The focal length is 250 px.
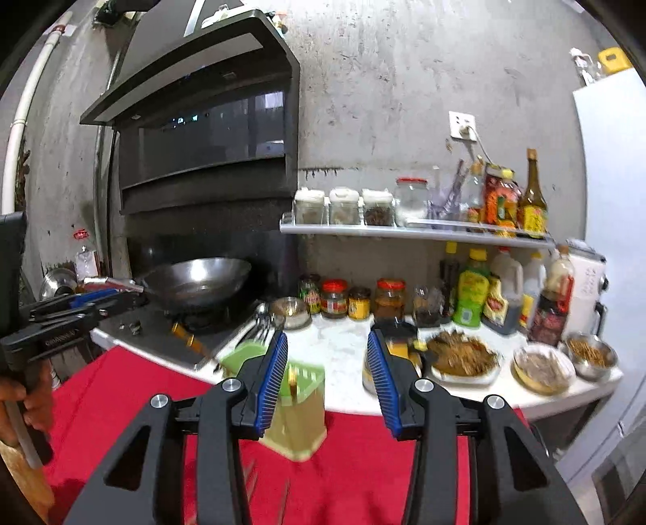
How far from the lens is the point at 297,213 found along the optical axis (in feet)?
2.205

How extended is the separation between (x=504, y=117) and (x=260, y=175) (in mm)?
838

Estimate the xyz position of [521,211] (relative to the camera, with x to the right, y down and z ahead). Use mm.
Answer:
(554, -183, 529)

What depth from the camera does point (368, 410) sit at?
40.3cm

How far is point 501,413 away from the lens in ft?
0.186

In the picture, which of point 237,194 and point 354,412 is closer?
point 354,412

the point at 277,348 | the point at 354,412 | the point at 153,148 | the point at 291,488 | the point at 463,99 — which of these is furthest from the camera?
the point at 153,148

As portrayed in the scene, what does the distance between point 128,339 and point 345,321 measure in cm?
68.3

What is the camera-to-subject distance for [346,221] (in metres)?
0.654

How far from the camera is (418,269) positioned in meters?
0.736

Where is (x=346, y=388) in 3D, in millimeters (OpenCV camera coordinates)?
(41, 228, 466)

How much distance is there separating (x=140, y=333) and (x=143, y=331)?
0.037 ft

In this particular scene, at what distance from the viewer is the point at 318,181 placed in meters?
0.730

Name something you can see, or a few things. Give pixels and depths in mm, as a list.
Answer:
- shelf [404,232]: 589 mm
- white counter [343,343]: 636 mm
- wok [198,281]: 804 mm
- green utensil holder [297,412]: 271 mm
- red cloth [355,469]: 278 mm

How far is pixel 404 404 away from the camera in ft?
0.235

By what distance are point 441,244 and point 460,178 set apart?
0.223 metres

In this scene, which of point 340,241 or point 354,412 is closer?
point 354,412

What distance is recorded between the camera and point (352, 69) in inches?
23.36
